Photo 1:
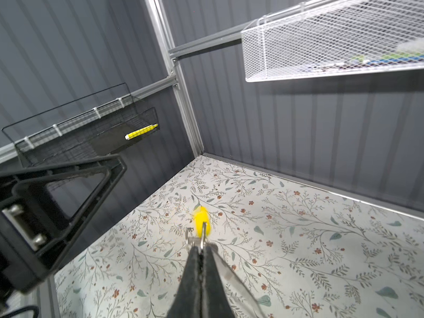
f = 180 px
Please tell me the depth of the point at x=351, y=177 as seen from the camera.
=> 54.5 centimeters.
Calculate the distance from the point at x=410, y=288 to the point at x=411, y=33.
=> They're about 40.9 centimeters apart.
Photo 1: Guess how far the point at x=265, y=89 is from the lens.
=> Around 57.7 centimeters.
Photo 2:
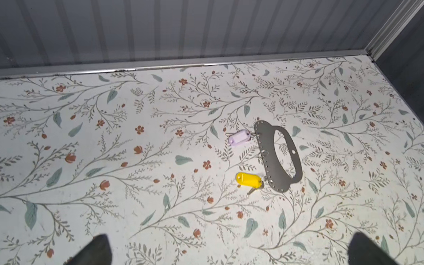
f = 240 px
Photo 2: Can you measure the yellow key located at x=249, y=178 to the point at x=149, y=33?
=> That's roughly 35.8 centimeters.
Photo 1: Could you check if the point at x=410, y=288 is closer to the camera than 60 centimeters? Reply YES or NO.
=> YES
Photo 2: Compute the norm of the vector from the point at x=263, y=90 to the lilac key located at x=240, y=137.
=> About 15.1 centimeters apart.
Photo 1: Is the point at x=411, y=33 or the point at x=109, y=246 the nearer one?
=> Closer: the point at x=411, y=33
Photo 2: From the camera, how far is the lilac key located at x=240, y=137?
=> Depth: 49.8 centimeters.
